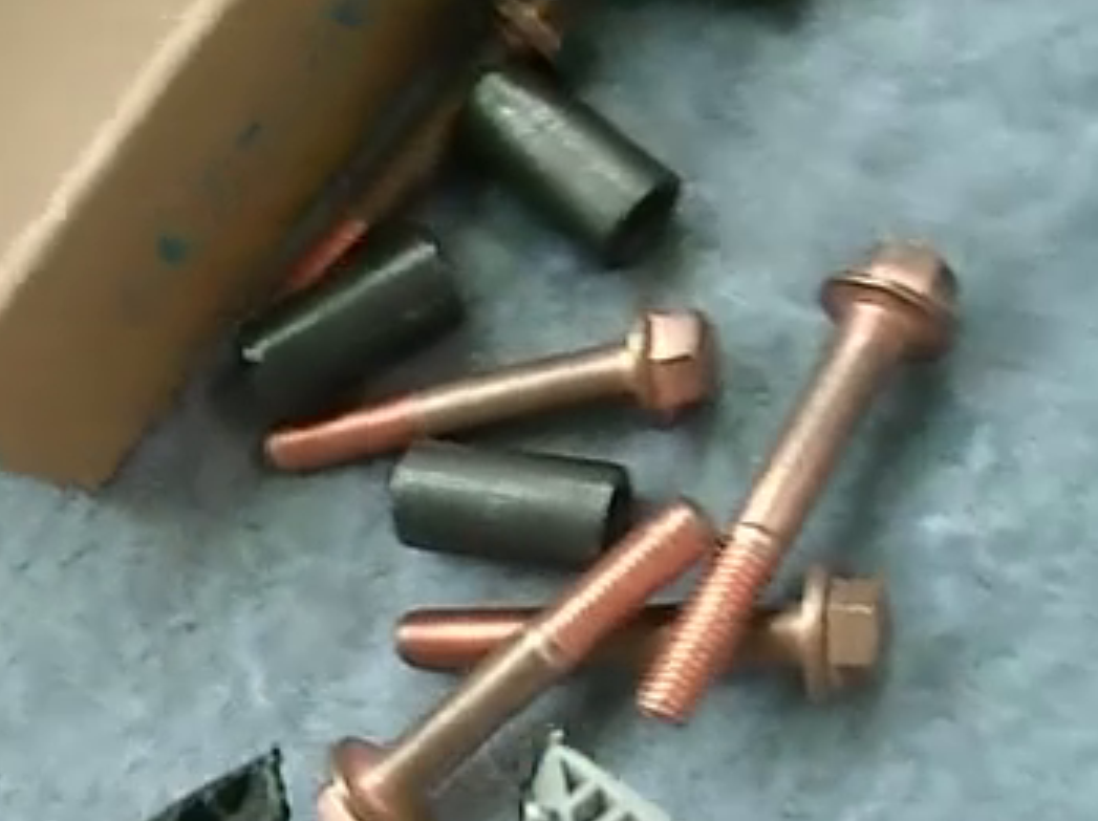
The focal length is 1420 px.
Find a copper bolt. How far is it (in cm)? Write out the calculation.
Position in the image: (888, 306)
Edge pixels: (671, 629), (931, 250)
Size in the image = √((931 − 671)² + (629 − 250)²) = 460 px
Physical size ≈ 6.3 cm
Depth = focal length × physical size ÷ size in the image = 1420 × 6.3 ÷ 460 = 19.4 cm
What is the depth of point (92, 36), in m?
0.273
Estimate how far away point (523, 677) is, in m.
0.209
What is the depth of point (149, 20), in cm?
26.8
